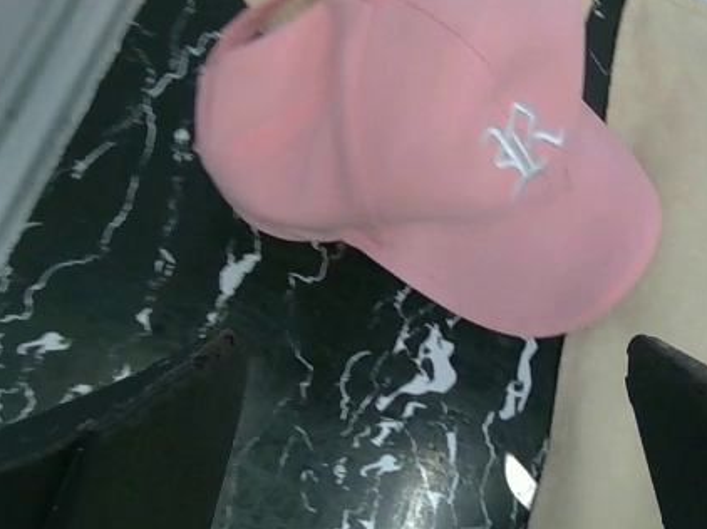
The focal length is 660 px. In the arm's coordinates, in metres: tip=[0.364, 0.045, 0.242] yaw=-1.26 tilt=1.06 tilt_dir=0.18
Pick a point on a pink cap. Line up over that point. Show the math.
Pink cap: at (411, 124)
Where the gripper would land: (348, 373)
Offset right in the image ≈ 0.014 m
Offset up in the image ≈ 0.107 m
Image right, in the arm's axes = (cos(yaw), sin(yaw)) = (cos(-1.26), sin(-1.26)) = (0.306, -0.952)
Image up, in the arm's axes = (-sin(yaw), cos(yaw)) = (0.952, 0.306)
Move = offset right × image right + offset up × image up = 0.014 × (0.306, -0.952) + 0.107 × (0.952, 0.306) = (0.106, 0.019) m
New position = tip + move = (0.364, 0.045) + (0.106, 0.019) = (0.470, 0.064) m
Distance to move = √(0.106² + 0.019²) = 0.108 m
Lined up to begin with (within 0.02 m)? 0.108 ≥ 0.02, so no
